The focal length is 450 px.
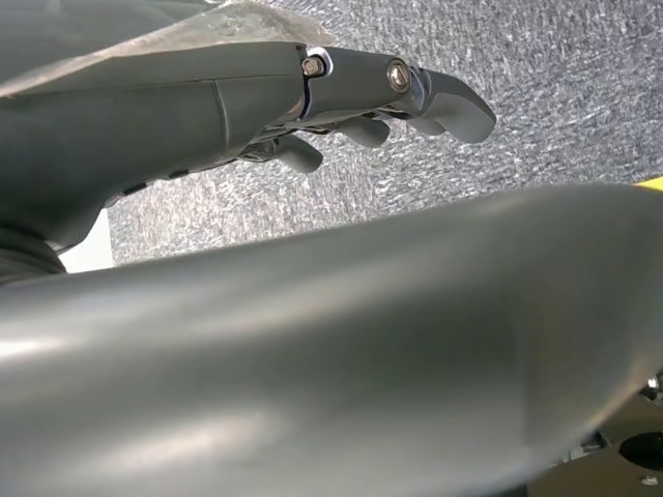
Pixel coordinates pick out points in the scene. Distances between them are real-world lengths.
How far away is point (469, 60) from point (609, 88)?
19.4 cm

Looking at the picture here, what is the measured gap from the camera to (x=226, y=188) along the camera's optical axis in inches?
37.52

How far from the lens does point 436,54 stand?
2.162 ft

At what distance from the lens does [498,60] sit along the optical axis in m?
0.603

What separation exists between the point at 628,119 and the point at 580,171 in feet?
0.260

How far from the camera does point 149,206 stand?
3.680 ft

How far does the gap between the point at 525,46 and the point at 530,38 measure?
0.011 m

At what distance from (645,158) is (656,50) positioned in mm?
128

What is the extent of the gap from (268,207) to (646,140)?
2.046 feet

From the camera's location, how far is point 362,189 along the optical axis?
2.439 ft

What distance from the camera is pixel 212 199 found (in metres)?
0.979

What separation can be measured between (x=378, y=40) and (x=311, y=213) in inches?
12.25

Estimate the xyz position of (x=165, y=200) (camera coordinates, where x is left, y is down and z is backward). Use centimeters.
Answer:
(38.8, -11.3, -108.4)

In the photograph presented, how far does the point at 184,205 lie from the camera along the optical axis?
3.408ft

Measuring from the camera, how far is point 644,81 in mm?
499

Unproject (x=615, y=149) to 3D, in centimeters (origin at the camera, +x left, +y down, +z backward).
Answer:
(-35.0, -12.2, -51.9)

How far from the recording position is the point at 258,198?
891 millimetres

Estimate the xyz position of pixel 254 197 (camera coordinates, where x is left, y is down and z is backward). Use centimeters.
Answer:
(15.0, -10.1, -89.9)
